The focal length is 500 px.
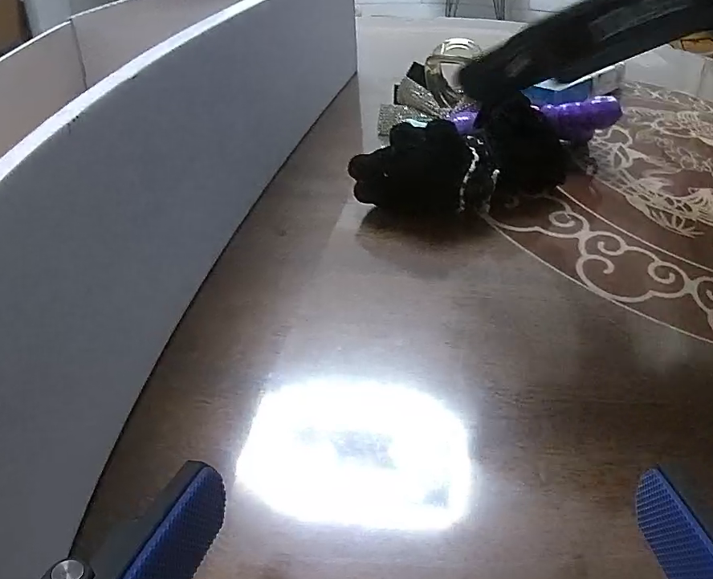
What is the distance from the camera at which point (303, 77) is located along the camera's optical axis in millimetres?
303

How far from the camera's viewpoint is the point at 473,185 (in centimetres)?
21.8

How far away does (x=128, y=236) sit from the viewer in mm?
170

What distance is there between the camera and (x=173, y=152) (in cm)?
18.8

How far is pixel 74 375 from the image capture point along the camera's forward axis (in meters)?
0.14

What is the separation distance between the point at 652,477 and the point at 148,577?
10.9cm

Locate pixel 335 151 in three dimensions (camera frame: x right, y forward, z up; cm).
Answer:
(-1.5, 30.1, 8.6)

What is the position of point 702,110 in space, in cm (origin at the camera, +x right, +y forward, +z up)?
(30.2, 34.3, 17.0)

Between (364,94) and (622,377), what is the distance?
0.968 ft

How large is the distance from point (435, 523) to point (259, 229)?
0.549 ft

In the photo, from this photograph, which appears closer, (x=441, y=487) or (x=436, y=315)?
(x=441, y=487)

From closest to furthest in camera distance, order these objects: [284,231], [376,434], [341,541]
[341,541] < [376,434] < [284,231]

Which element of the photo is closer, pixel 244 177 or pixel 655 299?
pixel 655 299

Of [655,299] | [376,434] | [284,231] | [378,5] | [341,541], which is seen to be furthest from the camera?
[378,5]

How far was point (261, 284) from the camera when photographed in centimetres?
21.6

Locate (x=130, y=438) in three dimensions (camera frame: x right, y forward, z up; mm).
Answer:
(-86, 165, -53)

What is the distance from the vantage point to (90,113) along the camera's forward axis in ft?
0.45

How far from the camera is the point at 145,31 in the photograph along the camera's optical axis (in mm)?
416

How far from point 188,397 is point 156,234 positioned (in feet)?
0.21

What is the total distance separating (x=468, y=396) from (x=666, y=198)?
184 mm

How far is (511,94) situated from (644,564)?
0.17 metres

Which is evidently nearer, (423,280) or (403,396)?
(403,396)

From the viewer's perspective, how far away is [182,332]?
7.88 inches
